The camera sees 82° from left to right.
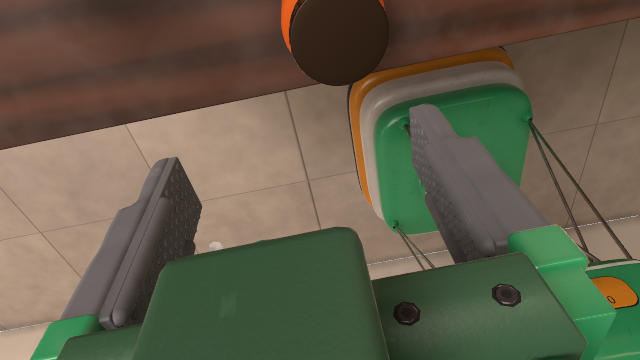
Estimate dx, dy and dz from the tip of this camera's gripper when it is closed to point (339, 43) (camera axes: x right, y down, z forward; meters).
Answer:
(0.020, -0.068, 0.051)

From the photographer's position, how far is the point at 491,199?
0.320ft

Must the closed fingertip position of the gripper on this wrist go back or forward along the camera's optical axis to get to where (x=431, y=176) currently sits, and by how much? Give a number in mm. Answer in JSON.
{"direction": "back", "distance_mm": 26}

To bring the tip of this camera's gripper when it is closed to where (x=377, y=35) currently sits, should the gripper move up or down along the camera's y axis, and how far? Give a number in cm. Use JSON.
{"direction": "up", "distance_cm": 7.2}

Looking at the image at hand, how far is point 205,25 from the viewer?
0.282 metres

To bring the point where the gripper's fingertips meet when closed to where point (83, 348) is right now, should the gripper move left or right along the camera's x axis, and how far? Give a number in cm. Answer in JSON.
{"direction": "left", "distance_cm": 3.8}

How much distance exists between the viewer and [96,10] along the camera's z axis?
0.887 ft

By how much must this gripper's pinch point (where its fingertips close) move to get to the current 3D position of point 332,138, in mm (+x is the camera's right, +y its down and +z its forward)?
(50, -127, 1058)

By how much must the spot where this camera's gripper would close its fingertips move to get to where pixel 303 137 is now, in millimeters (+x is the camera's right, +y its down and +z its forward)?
(-45, -129, 1047)

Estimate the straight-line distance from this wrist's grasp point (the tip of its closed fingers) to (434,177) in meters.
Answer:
0.057

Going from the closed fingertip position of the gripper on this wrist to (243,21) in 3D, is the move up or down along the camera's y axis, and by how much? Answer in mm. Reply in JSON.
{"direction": "up", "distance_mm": 112}

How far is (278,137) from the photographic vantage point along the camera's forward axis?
1198 mm

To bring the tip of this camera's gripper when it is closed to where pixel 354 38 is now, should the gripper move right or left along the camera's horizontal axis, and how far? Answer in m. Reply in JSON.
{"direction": "right", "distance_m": 0.028}

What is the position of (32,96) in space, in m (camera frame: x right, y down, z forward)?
(-0.235, -0.068, 0.304)

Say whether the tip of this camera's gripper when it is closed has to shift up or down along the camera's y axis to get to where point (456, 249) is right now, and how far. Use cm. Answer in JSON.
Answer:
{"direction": "down", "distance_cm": 3.0}

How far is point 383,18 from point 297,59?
0.052 metres

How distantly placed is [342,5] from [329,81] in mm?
42

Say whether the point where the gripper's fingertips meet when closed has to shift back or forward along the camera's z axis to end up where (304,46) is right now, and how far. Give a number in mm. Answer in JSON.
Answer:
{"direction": "forward", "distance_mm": 51}

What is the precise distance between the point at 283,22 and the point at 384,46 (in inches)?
2.57

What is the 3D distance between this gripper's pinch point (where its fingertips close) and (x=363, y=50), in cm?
9.1
